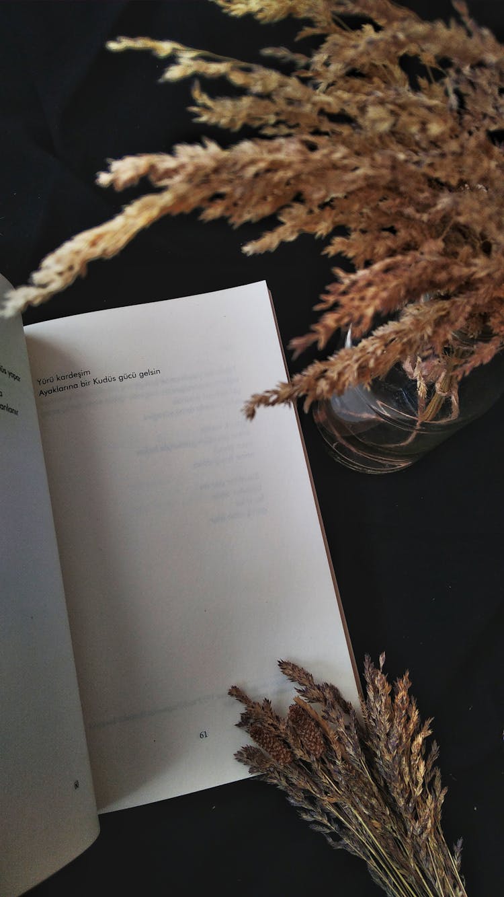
From where the picture was taken, the book page at (180,533) is about 384 millimeters away.
Weighing the spot at (33,748) against the spot at (107,299) for camera distance, the nearer is the spot at (33,748).
The spot at (10,93) lies at roughly 394 millimeters from the camera.
